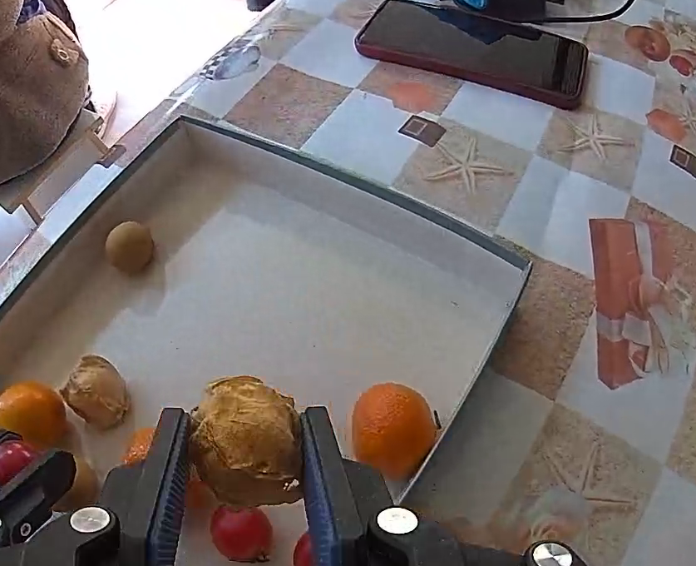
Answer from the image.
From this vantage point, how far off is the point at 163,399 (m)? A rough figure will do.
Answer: 0.22 m
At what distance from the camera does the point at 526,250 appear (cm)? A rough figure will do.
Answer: 25 cm
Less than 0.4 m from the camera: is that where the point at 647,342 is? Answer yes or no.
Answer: yes
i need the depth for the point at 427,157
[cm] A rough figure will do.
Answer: 28 cm
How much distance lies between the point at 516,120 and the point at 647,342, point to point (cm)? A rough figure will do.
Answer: 15 cm
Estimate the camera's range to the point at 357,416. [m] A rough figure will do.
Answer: 0.18 m
